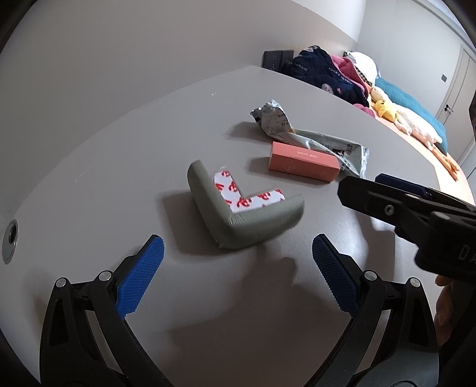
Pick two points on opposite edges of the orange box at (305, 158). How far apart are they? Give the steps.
Real size ≈ 2.5 cm
Edge pixels: (302, 176), (307, 149)
Size in the image = √((307 - 302)² + (176 - 149)²) = 27 px
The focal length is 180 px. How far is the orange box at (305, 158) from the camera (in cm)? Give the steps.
Distance from the camera = focal length · real size / size in the image = 180 · 2.5 / 27 = 16.7 cm
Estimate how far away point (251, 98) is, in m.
0.257
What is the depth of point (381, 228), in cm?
13.7
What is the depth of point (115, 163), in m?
0.162
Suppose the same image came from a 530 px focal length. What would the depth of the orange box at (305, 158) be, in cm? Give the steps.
Distance from the camera = focal length · real size / size in the image = 530 · 2.5 / 27 = 49.1 cm
